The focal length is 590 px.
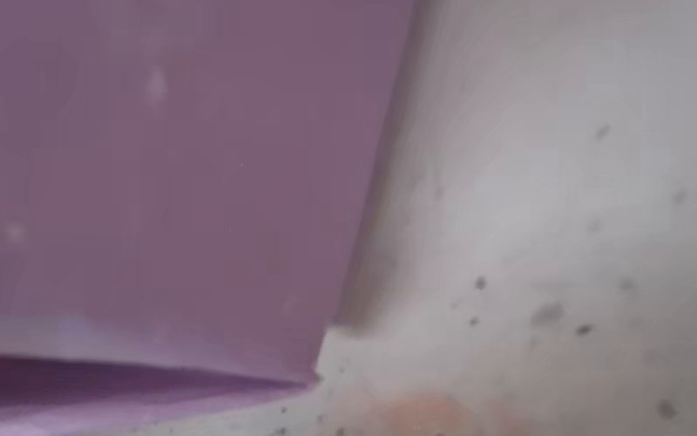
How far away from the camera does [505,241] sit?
0.099 meters

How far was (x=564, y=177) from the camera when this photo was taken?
9.8cm

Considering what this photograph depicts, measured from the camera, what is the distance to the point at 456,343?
0.099 meters

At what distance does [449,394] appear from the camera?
3.86 inches

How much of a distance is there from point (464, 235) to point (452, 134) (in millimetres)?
16

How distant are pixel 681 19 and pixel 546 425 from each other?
0.177ft

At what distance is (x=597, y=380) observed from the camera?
0.090 m

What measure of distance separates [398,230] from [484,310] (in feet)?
0.063

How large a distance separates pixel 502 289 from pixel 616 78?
0.101ft

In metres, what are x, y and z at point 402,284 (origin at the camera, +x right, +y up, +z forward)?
(0.008, -0.011, 0.105)

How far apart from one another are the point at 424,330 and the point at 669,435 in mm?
35

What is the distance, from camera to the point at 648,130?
0.312 feet

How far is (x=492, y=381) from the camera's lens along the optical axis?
0.314ft

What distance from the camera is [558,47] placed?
0.103 metres

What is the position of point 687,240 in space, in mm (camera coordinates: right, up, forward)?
(43, -4, 90)

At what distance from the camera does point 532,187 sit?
0.100 m

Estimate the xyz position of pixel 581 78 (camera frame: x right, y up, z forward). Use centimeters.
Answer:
(3.2, 1.7, 10.0)
